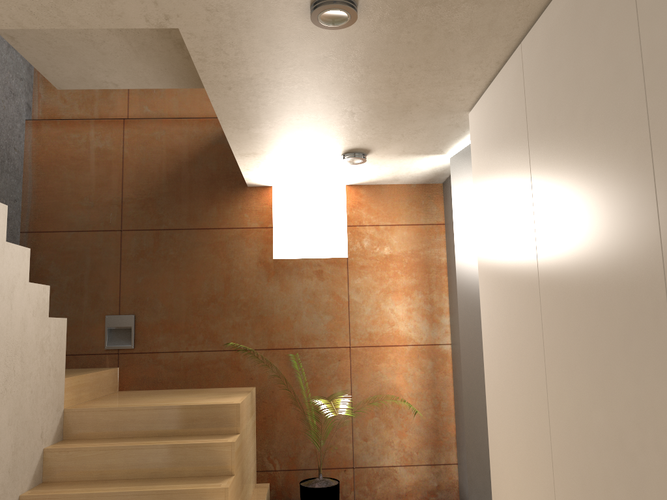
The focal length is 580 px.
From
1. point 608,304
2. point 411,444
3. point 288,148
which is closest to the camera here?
point 608,304

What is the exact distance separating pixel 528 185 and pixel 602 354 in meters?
0.81

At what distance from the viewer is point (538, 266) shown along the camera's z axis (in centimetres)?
226

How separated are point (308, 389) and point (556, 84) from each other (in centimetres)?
313

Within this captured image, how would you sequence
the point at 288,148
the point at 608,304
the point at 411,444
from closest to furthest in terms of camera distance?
1. the point at 608,304
2. the point at 288,148
3. the point at 411,444

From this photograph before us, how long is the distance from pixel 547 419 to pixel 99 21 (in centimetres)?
227

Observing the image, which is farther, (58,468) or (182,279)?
(182,279)

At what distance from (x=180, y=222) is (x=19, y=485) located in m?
2.26

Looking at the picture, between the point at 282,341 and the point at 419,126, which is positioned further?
the point at 282,341

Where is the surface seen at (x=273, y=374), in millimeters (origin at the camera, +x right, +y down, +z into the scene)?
(-466, 975, 4514)

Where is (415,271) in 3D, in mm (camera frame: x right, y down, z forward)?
(661, 171, 4669)

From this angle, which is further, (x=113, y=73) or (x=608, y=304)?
(x=113, y=73)

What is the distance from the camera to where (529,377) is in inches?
93.6

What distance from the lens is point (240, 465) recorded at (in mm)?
3439

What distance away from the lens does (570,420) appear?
79.1 inches

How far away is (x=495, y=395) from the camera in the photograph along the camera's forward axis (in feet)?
9.25

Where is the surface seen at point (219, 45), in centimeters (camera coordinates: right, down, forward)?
(-47, -84, 238)

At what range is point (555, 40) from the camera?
81.2 inches

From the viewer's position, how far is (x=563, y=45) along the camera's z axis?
78.8 inches

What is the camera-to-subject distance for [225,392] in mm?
4122

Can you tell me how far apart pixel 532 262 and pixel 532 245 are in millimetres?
65

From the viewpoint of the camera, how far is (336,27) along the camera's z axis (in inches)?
86.1

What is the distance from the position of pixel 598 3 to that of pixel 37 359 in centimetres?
309
